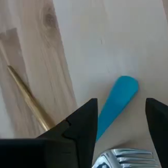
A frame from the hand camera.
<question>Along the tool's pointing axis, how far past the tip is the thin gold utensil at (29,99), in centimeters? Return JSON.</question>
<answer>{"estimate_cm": 4.0}</answer>
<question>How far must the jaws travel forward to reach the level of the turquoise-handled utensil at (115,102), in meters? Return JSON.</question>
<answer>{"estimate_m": 0.013}</answer>
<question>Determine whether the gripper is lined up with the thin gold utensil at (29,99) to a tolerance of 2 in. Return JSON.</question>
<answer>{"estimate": false}</answer>
